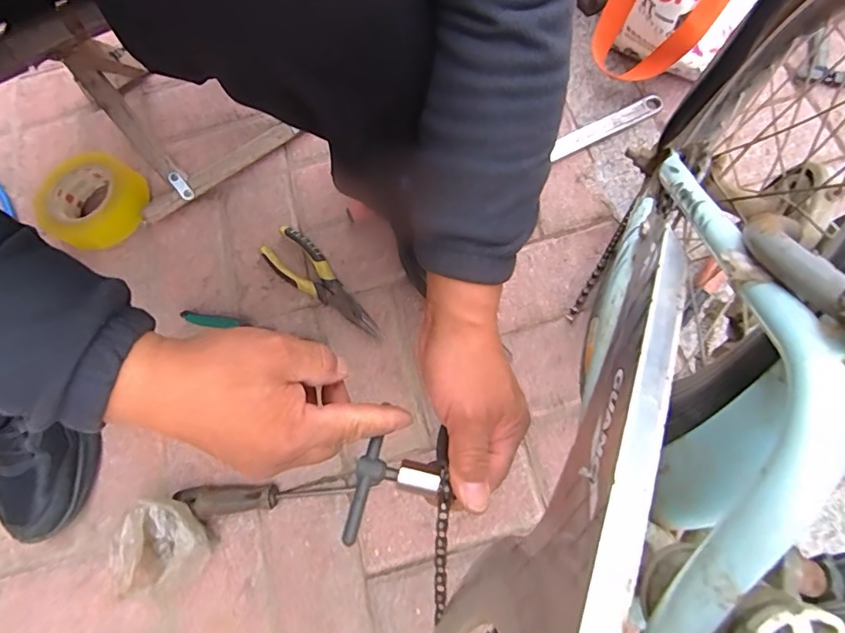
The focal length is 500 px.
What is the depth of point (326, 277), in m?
0.622
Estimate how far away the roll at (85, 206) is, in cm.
67.0
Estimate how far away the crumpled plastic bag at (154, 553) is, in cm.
52.3
